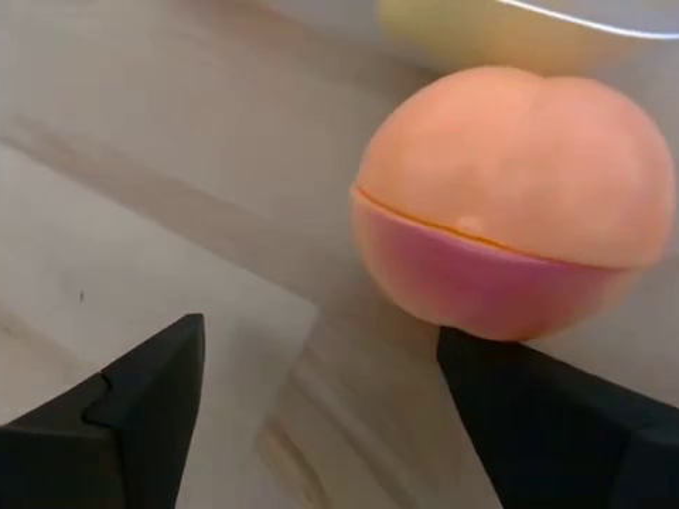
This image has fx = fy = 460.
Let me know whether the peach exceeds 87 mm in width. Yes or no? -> no
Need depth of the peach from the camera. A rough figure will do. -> 70 mm
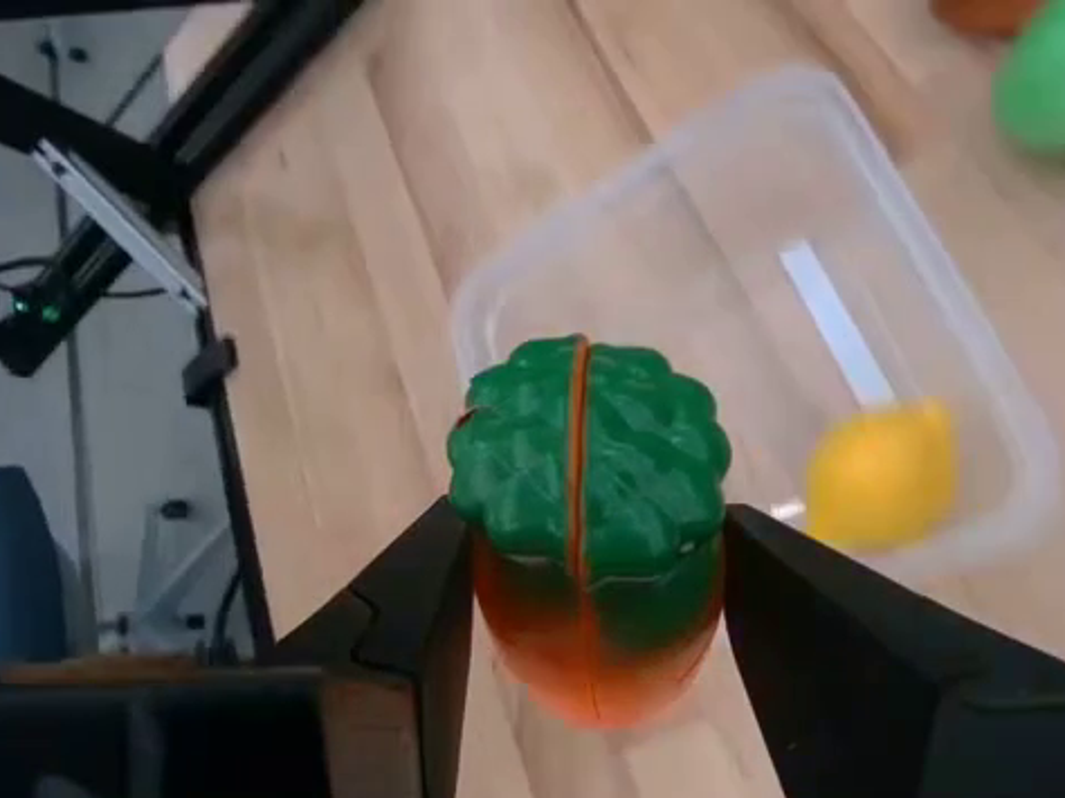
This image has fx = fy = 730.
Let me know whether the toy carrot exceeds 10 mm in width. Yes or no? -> yes
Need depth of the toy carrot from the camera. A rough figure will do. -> 86 mm
